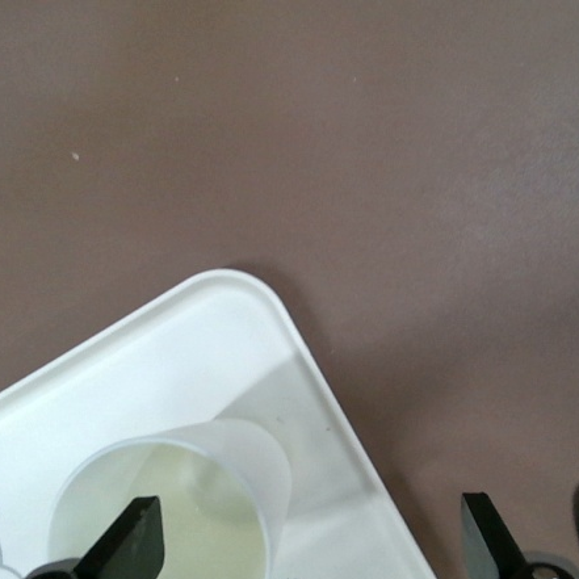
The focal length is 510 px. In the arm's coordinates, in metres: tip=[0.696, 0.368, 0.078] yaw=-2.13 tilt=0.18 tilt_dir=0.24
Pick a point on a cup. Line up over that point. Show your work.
Cup: pixel (212, 535)
Where the gripper would land: (341, 445)
Error right in the image ≈ -0.062 m
Error up in the image ≈ -0.042 m
Image right, in the arm's axes = (cos(yaw), sin(yaw)) = (cos(-2.13), sin(-2.13)) = (-0.531, -0.848)
Image up, in the arm's axes = (-sin(yaw), cos(yaw)) = (0.848, -0.531)
Move = error right · image right + error up · image up = -0.062 · (-0.531, -0.848) + (-0.042) · (0.848, -0.531) = (-0.003, 0.075) m
Goal = tip + move = (0.696, 0.368) + (-0.003, 0.075) = (0.693, 0.443) m
Length of the move = √((-0.003)² + 0.075²) = 0.075 m
Lined up before the move (within 0.02 m)? 0.075 ≥ 0.02, so no
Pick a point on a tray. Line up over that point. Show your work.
Tray: pixel (214, 348)
Where the gripper would land: (341, 445)
Error right in the image ≈ -0.062 m
Error up in the image ≈ 0.046 m
Image right, in the arm's axes = (cos(yaw), sin(yaw)) = (cos(-2.13), sin(-2.13)) = (-0.531, -0.848)
Image up, in the arm's axes = (-sin(yaw), cos(yaw)) = (0.848, -0.531)
Move = error right · image right + error up · image up = -0.062 · (-0.531, -0.848) + 0.046 · (0.848, -0.531) = (0.072, 0.028) m
Goal = tip + move = (0.696, 0.368) + (0.072, 0.028) = (0.768, 0.396) m
Length of the move = √(0.072² + 0.028²) = 0.077 m
Lined up before the move (within 0.02 m)? 0.077 ≥ 0.02, so no
